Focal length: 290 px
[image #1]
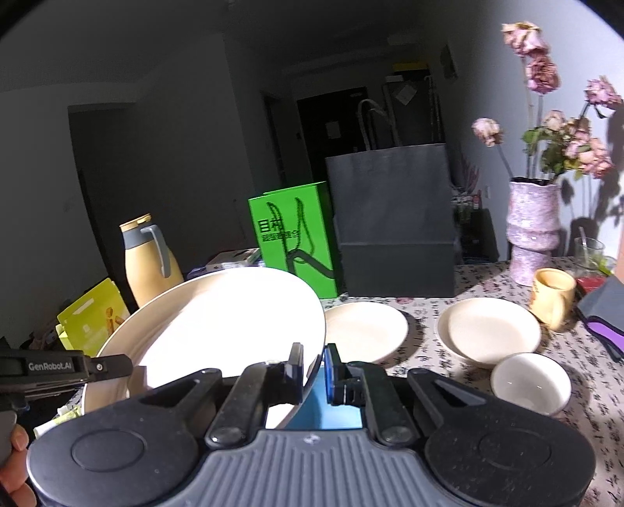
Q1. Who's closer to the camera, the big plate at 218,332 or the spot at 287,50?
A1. The big plate at 218,332, it seems.

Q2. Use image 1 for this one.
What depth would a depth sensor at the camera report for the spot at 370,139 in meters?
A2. Estimated at 4.05 m.

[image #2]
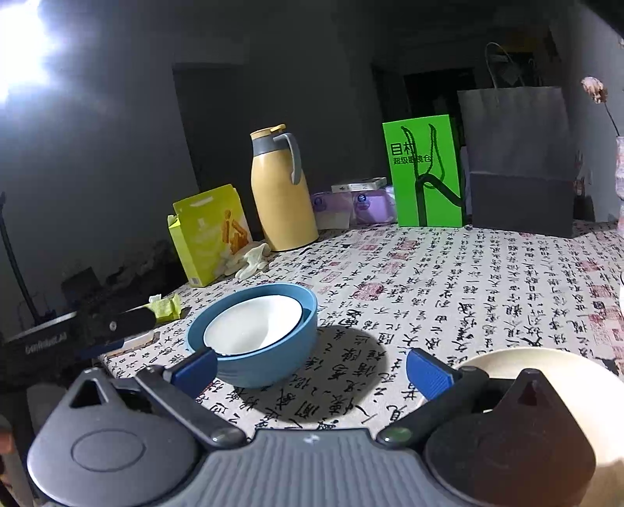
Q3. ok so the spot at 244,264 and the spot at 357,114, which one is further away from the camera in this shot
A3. The spot at 357,114 sits farther back.

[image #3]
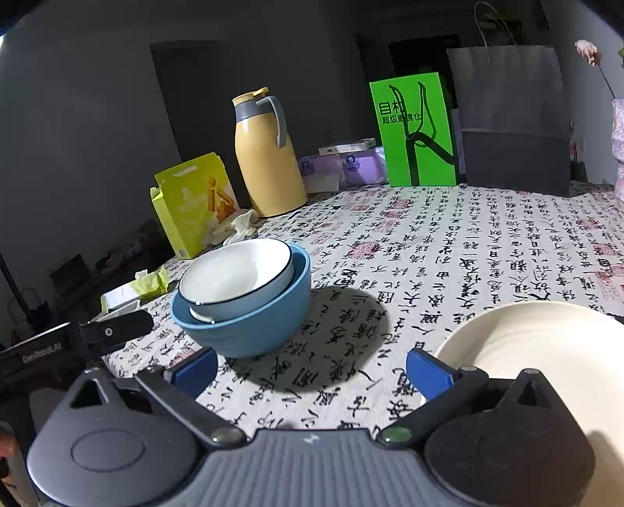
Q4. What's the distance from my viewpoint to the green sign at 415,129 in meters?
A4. That's 0.58 m.

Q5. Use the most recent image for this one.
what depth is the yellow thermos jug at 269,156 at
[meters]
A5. 0.63 m or so.

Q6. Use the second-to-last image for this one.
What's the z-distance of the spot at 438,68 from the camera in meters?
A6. The depth is 3.13 m.

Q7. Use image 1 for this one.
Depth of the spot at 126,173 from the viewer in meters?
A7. Roughly 2.80 m.

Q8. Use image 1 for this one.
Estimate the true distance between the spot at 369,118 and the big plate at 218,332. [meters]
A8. They're about 4.50 m apart.

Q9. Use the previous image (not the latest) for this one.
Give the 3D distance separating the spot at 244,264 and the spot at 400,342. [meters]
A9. Approximately 0.44 m.

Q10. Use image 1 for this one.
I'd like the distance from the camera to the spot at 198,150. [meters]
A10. The camera is 2.67 m from the spot at 198,150.

